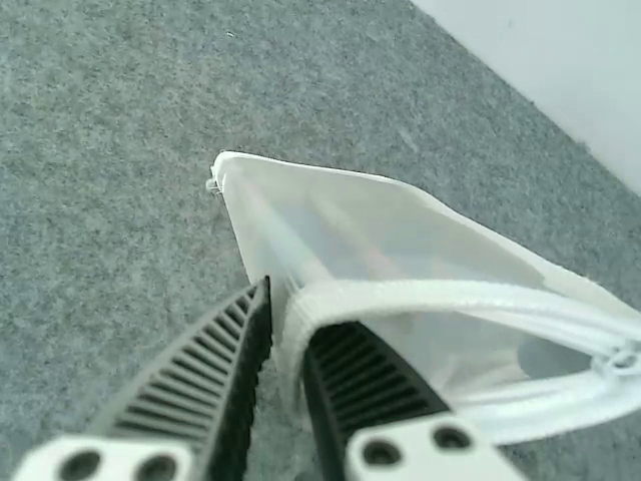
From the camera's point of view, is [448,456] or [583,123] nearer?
[448,456]

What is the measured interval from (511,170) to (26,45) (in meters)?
0.336

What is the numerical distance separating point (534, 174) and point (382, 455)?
342mm

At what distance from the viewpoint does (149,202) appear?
254mm

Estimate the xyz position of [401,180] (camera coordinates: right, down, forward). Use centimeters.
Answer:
(5.6, -4.5, 31.6)

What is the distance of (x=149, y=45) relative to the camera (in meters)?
0.280

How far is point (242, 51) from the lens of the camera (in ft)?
0.985

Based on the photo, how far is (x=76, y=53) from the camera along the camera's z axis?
26.2cm

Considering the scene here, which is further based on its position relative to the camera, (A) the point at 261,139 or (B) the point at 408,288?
(A) the point at 261,139

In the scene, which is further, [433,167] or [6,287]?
[433,167]

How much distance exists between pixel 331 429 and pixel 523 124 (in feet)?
1.171

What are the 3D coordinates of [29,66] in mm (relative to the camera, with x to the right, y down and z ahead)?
(-162, -99, 251)

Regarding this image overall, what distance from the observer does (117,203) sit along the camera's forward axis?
9.79 inches

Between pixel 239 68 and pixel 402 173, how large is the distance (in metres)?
0.130

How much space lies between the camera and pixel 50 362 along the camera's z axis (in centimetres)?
22.2

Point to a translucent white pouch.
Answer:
(401,252)

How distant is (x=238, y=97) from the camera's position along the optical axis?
0.950ft

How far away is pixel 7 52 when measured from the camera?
0.814 ft
